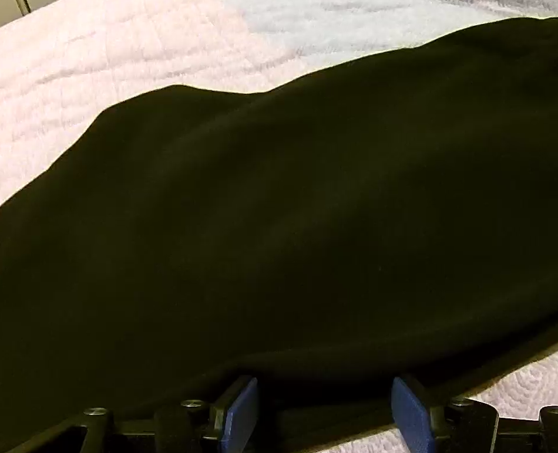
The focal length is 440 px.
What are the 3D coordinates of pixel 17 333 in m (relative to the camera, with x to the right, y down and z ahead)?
(-0.137, 0.050, 0.194)

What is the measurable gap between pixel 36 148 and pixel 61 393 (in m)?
0.330

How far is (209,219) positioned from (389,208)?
8.4cm

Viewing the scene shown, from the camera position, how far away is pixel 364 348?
0.500 ft

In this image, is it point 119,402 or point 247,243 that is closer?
point 119,402

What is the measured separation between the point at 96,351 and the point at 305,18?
0.421m

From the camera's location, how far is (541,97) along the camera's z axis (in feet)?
0.684

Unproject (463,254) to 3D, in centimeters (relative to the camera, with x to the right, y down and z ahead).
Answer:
(7.6, 1.1, 16.9)

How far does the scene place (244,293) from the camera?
0.177 metres

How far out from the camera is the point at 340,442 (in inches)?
5.67

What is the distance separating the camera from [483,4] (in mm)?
424

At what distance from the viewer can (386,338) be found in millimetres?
154

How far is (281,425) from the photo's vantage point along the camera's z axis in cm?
15.0

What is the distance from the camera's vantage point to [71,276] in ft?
0.682

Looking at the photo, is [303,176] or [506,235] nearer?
[506,235]

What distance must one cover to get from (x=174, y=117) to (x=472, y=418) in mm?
247

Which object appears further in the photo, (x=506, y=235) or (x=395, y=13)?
(x=395, y=13)

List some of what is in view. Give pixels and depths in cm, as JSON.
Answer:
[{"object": "pink-and-grey bedspread", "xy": [99, 42], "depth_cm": 57.1}]
